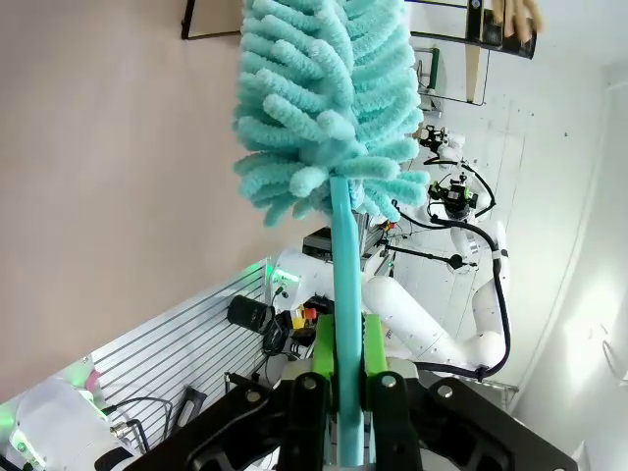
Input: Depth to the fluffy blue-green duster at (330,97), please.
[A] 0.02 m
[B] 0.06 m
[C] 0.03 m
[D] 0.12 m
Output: D
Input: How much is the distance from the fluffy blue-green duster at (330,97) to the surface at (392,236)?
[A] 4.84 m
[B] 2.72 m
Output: B
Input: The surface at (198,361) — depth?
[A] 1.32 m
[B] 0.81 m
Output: B
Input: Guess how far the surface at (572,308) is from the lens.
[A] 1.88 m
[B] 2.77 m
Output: B
